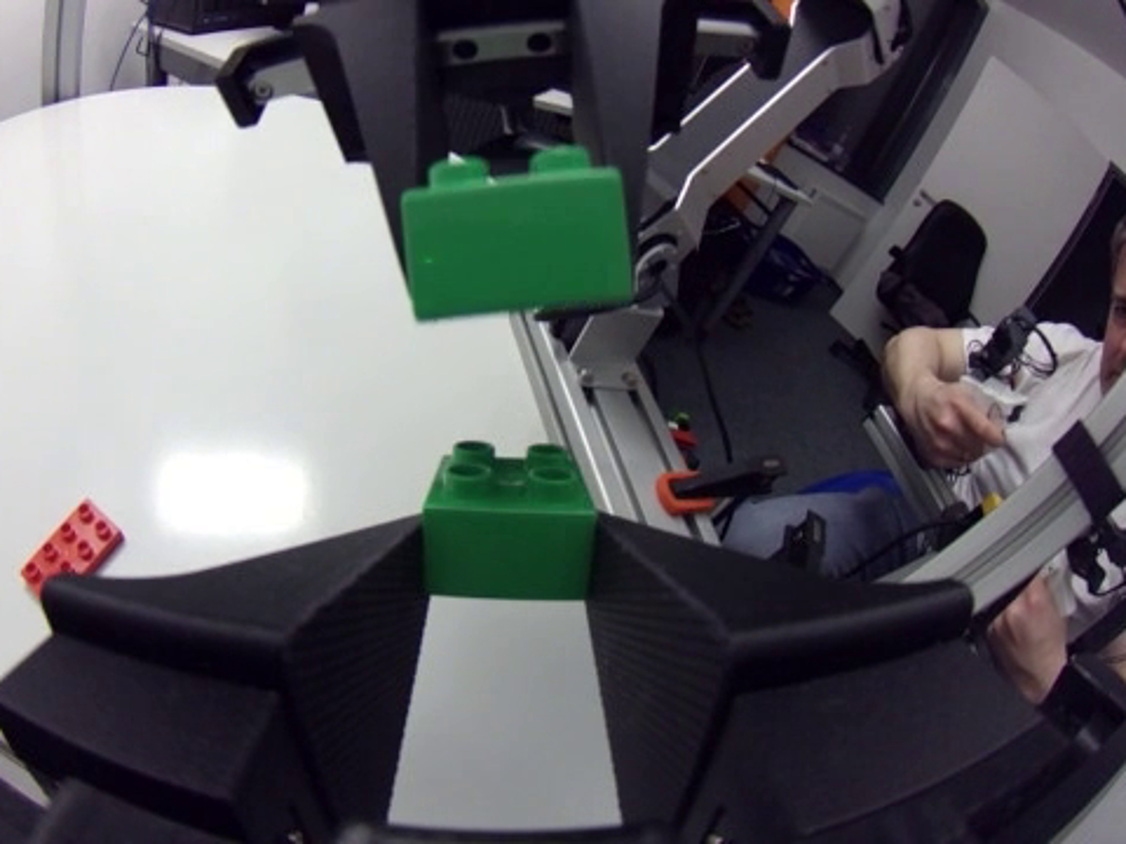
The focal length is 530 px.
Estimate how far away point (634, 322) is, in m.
0.373
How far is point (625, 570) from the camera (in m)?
0.071
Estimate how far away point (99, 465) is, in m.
0.246
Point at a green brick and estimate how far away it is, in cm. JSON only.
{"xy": [510, 512], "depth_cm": 9.2}
